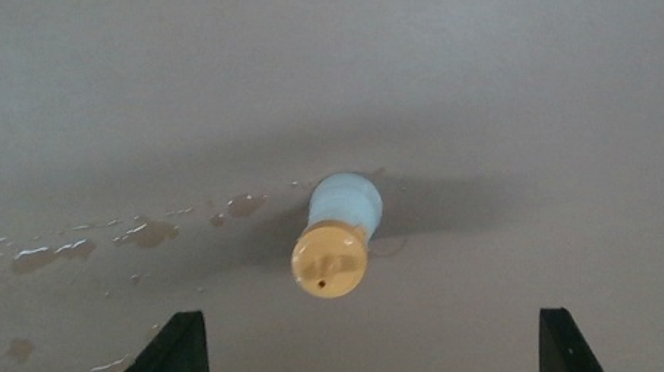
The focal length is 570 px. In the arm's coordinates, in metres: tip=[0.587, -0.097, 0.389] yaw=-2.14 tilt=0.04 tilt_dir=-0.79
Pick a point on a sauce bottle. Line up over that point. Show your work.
Sauce bottle: at (333, 248)
Where the gripper would land: (394, 140)
Error right in the image ≈ -0.043 m
Error up in the image ≈ -0.059 m
Image right, in the arm's axes = (cos(yaw), sin(yaw)) = (cos(-2.14), sin(-2.14)) = (-0.539, -0.842)
Image up, in the arm's axes = (-sin(yaw), cos(yaw)) = (0.842, -0.539)
Move = error right × image right + error up × image up = -0.043 × (-0.539, -0.842) + (-0.059) × (0.842, -0.539) = (-0.027, 0.068) m
Goal = tip + move = (0.587, -0.097) + (-0.027, 0.068) = (0.560, -0.029) m
Distance to move = √((-0.027)² + 0.068²) = 0.073 m
Lined up before moving (within 0.02 m)? 0.073 ≥ 0.02, so no
